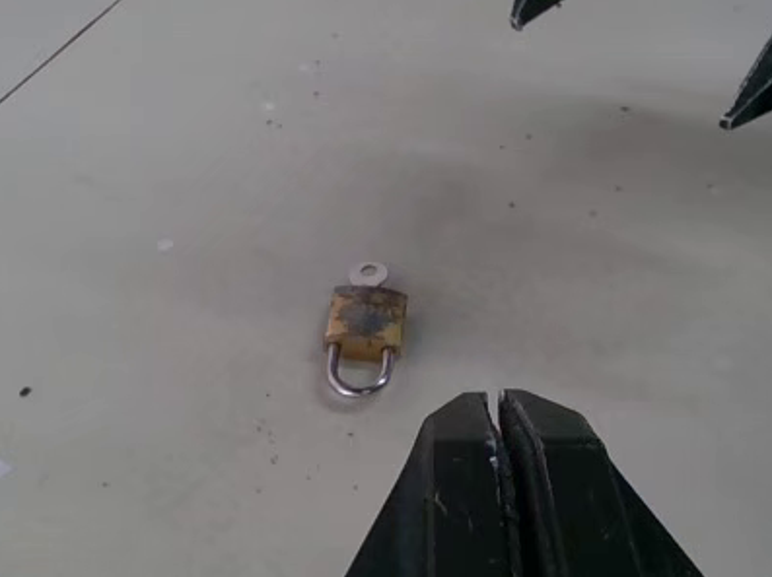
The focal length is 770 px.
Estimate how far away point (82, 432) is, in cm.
20.7
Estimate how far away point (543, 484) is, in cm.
7.2
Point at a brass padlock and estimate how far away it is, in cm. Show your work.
Position in the image: (368, 311)
Edges: (328, 326), (401, 334)
Size in the image = sqrt((401 - 328)^2 + (334 - 326)^2) = 73 px
True size ≈ 2.2 cm
Distance = focal length * true size / size in the image = 770 * 2.2 / 73 = 23.2 cm
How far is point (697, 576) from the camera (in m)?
0.066
